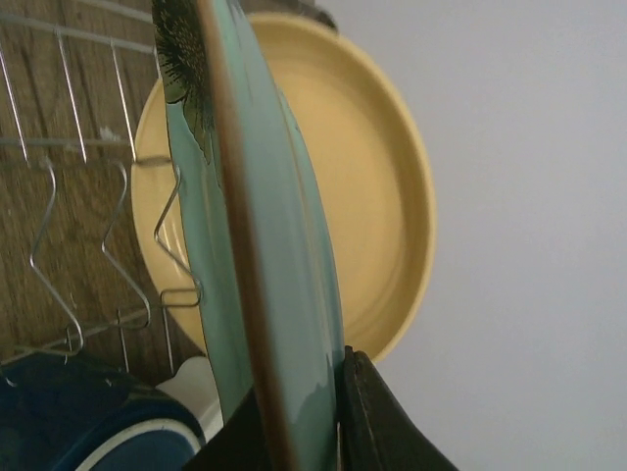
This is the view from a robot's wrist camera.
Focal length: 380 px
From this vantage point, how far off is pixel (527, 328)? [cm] 40.2 centimeters.
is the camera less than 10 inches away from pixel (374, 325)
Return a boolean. True
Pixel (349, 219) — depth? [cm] 20.2 centimeters.
